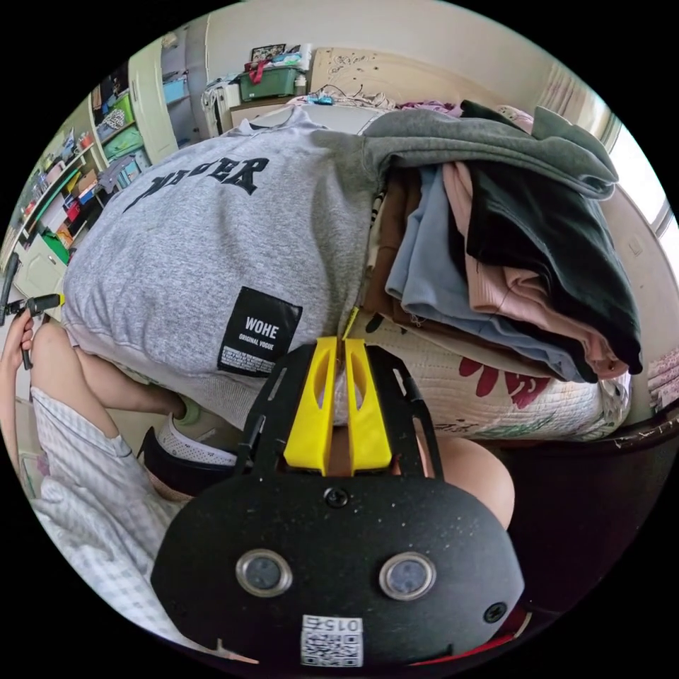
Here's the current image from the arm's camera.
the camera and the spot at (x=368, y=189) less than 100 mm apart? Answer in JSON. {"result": false}
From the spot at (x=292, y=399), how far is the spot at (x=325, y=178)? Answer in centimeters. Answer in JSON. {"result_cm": 30.7}
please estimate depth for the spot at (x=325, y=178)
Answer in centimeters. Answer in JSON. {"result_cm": 23.1}
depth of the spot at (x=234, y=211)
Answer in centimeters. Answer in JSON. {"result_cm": 19.2}
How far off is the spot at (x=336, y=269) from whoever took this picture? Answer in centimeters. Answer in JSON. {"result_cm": 18.7}
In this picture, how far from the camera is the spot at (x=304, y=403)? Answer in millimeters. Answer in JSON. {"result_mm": 78}
